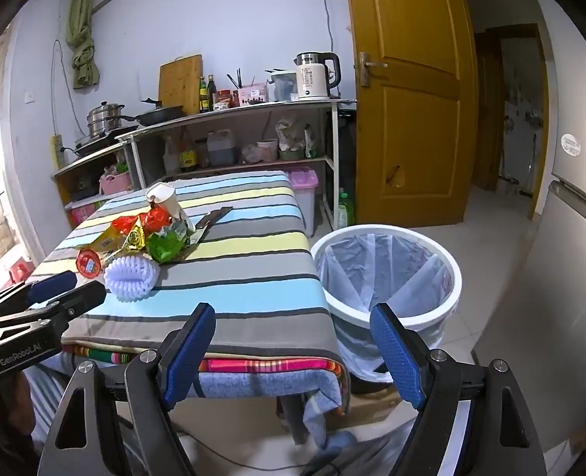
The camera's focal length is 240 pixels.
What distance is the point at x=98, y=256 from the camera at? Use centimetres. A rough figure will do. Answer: 27 centimetres or so.
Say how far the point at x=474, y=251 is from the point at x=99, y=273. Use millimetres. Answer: Close to 1593 millimetres.
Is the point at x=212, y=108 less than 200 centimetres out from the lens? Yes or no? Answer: yes
